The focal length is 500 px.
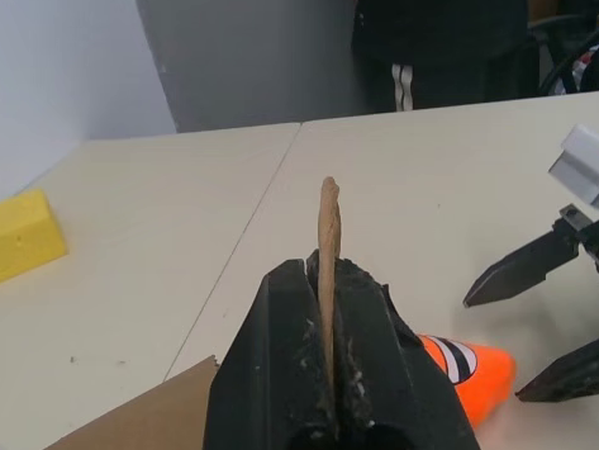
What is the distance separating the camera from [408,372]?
0.064 meters

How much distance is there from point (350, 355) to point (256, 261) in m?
0.393

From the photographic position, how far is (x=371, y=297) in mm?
76

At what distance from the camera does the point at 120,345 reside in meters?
0.397

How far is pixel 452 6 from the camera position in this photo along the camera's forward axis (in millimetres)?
879

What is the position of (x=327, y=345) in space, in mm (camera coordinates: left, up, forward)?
(-4, -16, 68)

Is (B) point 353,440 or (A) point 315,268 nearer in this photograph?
(B) point 353,440

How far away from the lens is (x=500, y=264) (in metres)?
0.297

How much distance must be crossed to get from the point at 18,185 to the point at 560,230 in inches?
27.90

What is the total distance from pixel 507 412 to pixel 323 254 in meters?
0.244

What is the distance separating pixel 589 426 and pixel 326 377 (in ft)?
0.859

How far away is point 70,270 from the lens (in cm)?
50.3

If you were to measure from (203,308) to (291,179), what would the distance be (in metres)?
0.218

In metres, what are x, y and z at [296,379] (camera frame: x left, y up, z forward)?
(0.000, -0.019, 0.061)

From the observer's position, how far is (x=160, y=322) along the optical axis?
0.411 m

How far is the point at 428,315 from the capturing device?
1.133ft

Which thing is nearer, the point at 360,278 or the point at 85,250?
the point at 360,278

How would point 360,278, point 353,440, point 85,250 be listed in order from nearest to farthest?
point 353,440 → point 360,278 → point 85,250

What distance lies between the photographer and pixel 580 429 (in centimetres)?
26.1

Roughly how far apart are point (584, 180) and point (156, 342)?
0.312 meters

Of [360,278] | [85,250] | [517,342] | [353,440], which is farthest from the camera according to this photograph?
[85,250]

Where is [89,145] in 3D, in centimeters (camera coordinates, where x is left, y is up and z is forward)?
(34.7, 13.4, 81.2)
